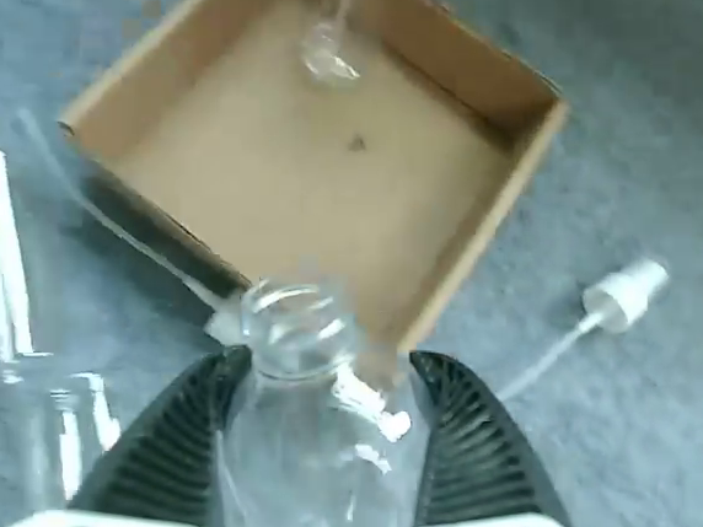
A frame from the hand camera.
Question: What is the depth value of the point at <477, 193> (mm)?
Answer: It's roughly 275 mm from the lens.

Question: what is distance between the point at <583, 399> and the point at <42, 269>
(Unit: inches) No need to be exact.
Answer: Roughly 9 in in a straight line.

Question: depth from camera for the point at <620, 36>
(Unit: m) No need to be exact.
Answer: It's 0.32 m away.

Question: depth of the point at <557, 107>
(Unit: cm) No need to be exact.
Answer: Roughly 25 cm from the viewpoint.

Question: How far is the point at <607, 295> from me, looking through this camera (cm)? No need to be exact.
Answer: I'd estimate 26 cm.

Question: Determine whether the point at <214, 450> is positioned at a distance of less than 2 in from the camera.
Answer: No

